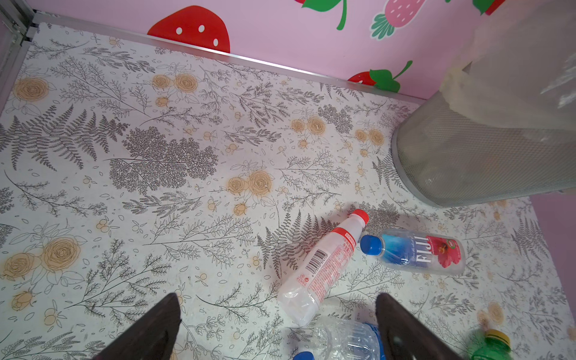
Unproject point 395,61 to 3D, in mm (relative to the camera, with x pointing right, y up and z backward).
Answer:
(257, 263, -452)

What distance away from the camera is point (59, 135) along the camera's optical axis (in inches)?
11.67

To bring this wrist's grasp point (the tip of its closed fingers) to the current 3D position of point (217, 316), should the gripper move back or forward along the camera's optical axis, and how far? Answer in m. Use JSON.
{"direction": "forward", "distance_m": 0.187}

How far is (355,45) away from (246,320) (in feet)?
1.688

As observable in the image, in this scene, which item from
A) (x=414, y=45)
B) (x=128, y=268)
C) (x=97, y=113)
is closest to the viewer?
(x=128, y=268)

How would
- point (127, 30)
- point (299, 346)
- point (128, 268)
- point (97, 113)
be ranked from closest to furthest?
point (128, 268), point (299, 346), point (97, 113), point (127, 30)

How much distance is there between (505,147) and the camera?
0.268 meters

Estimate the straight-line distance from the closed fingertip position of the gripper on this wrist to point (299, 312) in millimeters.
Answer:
190

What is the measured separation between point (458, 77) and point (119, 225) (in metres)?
0.531

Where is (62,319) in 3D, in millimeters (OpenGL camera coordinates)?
(-265, -150, -243)

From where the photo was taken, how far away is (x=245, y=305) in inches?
11.61

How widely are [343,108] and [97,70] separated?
460mm

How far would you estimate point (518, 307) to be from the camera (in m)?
0.413

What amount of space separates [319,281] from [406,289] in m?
0.204

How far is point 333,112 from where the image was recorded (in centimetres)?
43.6

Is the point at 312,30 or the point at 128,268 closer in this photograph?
the point at 128,268

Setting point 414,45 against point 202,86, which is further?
point 414,45

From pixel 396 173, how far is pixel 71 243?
0.557 m

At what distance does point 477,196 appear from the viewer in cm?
34.1

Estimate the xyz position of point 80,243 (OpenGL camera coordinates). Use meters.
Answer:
(-0.266, -0.070, -0.267)

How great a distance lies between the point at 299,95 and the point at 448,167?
0.993ft

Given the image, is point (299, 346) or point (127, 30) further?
point (127, 30)

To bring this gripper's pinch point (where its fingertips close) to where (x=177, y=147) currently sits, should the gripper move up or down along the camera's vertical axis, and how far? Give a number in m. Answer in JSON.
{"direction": "up", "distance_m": 0.111}

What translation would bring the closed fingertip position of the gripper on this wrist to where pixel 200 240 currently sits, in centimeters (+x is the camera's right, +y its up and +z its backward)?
(-12.2, -2.5, -20.8)

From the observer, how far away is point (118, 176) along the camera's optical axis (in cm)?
30.0

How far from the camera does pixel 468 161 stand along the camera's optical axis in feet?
1.039

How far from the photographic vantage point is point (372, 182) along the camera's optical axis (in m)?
0.410
